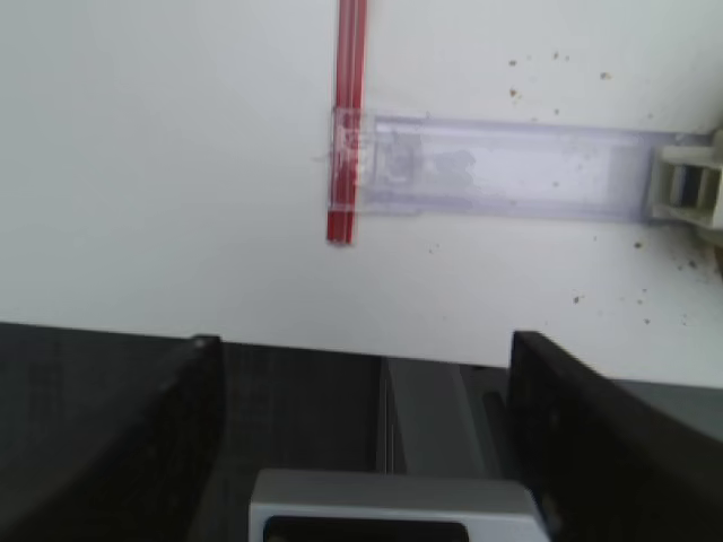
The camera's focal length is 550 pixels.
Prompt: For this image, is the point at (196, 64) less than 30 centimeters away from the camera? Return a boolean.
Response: true

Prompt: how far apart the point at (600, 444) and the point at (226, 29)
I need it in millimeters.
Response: 189

